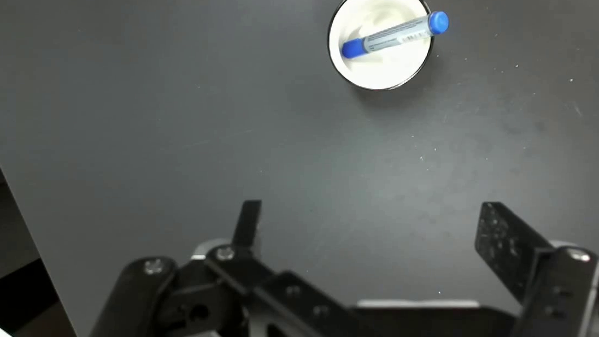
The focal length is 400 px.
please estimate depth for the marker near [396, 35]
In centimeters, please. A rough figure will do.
The depth is 36 cm.
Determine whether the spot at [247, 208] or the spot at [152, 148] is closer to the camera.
Closer: the spot at [247, 208]
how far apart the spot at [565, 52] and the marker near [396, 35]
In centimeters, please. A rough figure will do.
They're about 19 cm apart.
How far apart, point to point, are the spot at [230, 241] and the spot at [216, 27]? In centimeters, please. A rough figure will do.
It comes to 27 cm.
